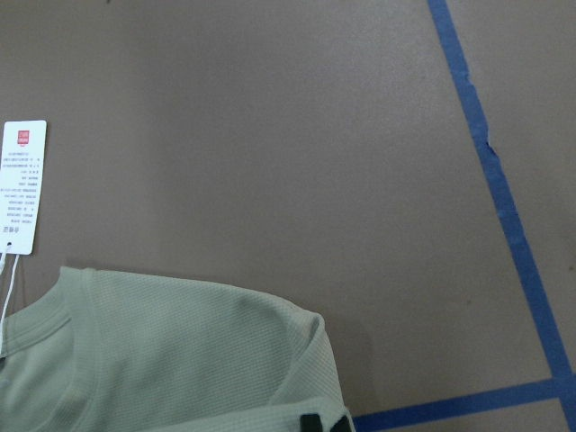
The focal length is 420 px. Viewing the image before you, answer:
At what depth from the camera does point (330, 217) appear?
0.256 metres

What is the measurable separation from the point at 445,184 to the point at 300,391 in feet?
0.464

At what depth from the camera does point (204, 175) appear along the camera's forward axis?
0.279 m

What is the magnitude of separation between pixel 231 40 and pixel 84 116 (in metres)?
0.123

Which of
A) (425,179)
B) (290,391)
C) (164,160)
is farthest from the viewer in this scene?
(164,160)

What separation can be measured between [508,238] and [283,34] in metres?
0.189

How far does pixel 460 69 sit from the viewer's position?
0.248 meters

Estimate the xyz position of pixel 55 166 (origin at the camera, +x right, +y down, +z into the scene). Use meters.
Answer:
(-0.172, -0.035, 0.306)

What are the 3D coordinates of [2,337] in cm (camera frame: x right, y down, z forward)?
(-20.2, 8.7, 29.1)

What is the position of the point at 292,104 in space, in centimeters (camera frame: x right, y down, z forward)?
(0.2, -7.1, 27.0)

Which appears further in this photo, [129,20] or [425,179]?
[129,20]

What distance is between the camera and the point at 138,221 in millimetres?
285

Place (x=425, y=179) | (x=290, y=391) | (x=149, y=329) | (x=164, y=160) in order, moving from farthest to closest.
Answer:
(x=164, y=160) → (x=149, y=329) → (x=425, y=179) → (x=290, y=391)

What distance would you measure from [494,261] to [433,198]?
0.048 metres

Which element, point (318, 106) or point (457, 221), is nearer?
point (457, 221)

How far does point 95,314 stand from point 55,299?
0.038m

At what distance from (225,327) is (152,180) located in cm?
11.2

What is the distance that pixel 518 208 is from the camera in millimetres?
232

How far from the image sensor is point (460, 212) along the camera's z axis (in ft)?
0.785

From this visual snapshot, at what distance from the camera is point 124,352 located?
0.263 m

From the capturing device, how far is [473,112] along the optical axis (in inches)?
9.58

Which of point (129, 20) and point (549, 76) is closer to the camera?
point (549, 76)

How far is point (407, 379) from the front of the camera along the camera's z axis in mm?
236
